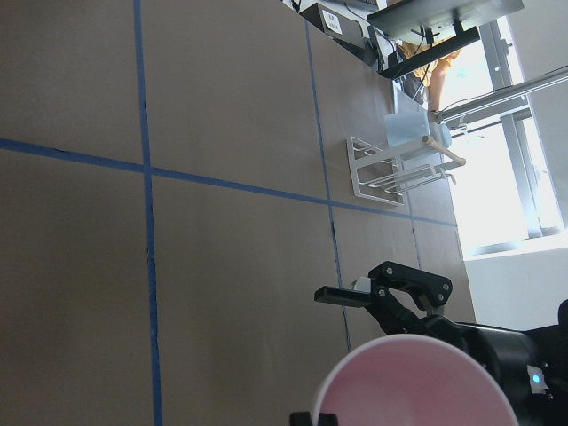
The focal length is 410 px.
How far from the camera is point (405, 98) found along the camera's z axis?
4.152ft

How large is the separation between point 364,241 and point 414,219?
12.41 inches

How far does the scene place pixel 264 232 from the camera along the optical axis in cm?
62.4

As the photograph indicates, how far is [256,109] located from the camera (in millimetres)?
671

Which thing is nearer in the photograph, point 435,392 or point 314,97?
point 435,392

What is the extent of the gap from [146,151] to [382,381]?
37.5 cm

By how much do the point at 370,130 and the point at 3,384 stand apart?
2.880ft

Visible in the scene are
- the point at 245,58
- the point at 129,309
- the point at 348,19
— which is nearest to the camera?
the point at 129,309

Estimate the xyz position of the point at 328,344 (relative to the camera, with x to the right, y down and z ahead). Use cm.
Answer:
(7.4, 21.7, 69.2)

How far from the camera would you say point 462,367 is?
21.6cm

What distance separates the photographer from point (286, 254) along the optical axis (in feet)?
2.143

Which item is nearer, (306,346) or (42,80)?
(42,80)

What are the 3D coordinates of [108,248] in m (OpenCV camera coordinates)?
(-0.182, 0.035, 0.427)

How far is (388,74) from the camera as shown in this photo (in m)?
1.300

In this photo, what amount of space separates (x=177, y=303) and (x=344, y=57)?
747 mm

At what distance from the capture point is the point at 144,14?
20.84 inches

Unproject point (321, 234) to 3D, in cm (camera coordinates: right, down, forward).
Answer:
(6.7, 3.5, 74.5)

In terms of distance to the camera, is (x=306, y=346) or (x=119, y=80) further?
(x=306, y=346)

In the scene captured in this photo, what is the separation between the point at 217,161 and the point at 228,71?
0.519 feet

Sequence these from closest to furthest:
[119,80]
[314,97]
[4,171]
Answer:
[4,171]
[119,80]
[314,97]

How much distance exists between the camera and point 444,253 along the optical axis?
1.240 m

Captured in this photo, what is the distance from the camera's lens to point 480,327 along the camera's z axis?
0.299 m

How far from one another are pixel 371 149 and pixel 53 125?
72.3 cm
